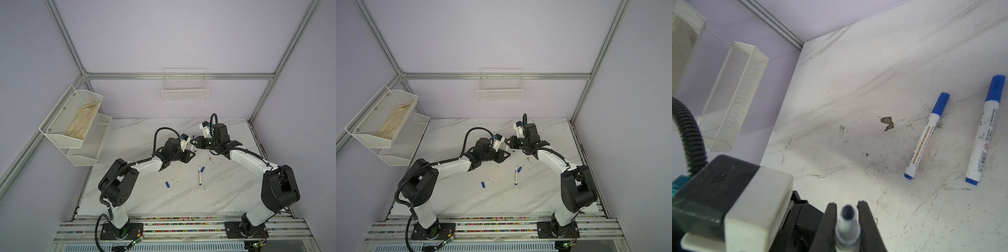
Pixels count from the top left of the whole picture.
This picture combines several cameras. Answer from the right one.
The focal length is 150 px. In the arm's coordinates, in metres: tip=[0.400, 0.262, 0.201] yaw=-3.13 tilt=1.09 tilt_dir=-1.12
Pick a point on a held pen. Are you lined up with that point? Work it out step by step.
Held pen: pixel (848, 233)
Where the gripper would land if lowered vertically: (844, 209)
Offset right in the picture ≈ 0.018 m
Offset up in the picture ≈ -0.008 m
Picture right, in the arm's axes = (cos(yaw), sin(yaw)) = (cos(-3.13), sin(-3.13)) = (-1.000, -0.012)
Picture up, in the arm's axes = (-sin(yaw), cos(yaw)) = (0.012, -1.000)
Move = offset right × picture right + offset up × picture up = 0.018 × (-1.000, -0.012) + (-0.008) × (0.012, -1.000) = (-0.018, 0.008) m
Target = tip + move = (0.400, 0.262) + (-0.018, 0.008) = (0.382, 0.270) m
Length of the move = √((-0.018)² + 0.008²) = 0.01970 m
Lined up (within 0.02 m)? 0.01970 < 0.02, so yes
